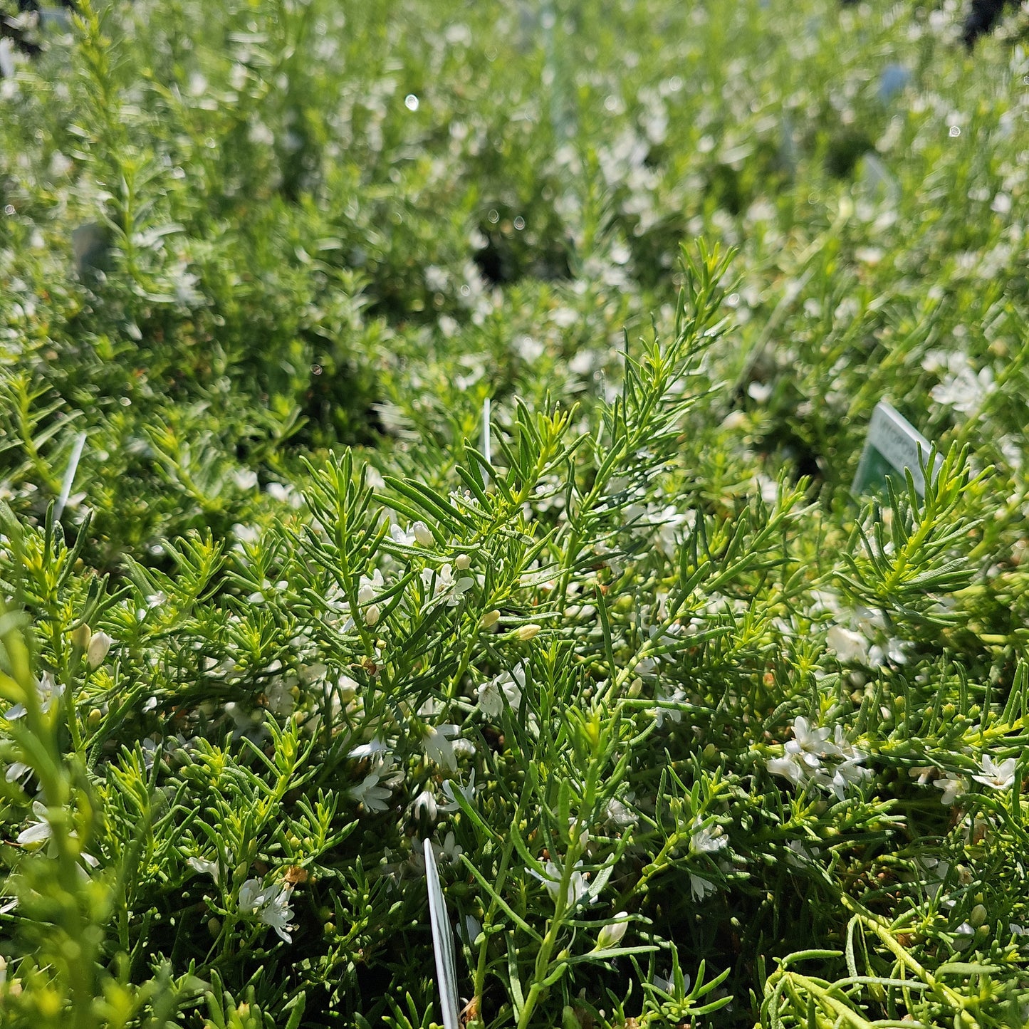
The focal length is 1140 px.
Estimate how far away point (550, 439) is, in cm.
53.3
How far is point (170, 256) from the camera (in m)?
0.802
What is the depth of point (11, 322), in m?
0.735
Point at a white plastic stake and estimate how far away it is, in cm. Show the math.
Position in the image: (486, 441)
Endpoints: (487, 397), (487, 485)
Apparent span = 485 - 397 = 88 px
Real span ≈ 4.4 cm
Distance = focal length · real span / apparent span = 1140 · 4.4 / 88 = 57.0 cm
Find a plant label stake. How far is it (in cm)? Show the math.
Position in the image: (891, 452)
Endpoints: (879, 490), (901, 416)
Apparent span = √((901 - 879)² + (490 - 416)²) = 77 px
Real span ≈ 4.6 cm
Distance = focal length · real span / apparent span = 1140 · 4.6 / 77 = 68.1 cm
